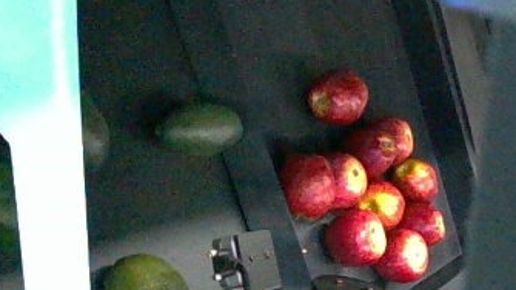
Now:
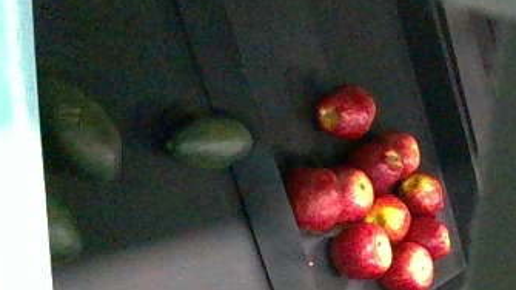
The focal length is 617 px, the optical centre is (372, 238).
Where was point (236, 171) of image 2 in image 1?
[227, 159]
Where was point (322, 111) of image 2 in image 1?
[314, 97]
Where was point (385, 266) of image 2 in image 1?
[379, 252]
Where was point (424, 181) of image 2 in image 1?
[418, 166]
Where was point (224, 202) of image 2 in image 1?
[215, 190]
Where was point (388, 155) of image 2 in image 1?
[382, 140]
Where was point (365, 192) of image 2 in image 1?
[359, 178]
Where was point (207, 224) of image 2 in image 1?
[198, 212]
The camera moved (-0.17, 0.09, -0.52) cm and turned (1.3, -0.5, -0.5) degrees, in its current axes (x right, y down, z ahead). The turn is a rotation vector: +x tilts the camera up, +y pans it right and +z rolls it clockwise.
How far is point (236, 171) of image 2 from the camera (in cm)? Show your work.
In image 1: (227, 159)
Lens distortion: small
Corrected for the turn = (227, 159) rotated by (-1.3, 0.5, 0.5) degrees = (234, 172)
Shift in x = 234 − 236 = -2 px, too small to triangulate
Depth ≈ 65.3 cm
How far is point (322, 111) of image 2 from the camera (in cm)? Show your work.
In image 1: (314, 97)
Lens distortion: small
Corrected for the turn = (314, 97) rotated by (-1.3, 0.5, 0.5) degrees = (321, 111)
Shift in x = 321 − 322 = -1 px, too small to triangulate
Depth ≈ 78.1 cm
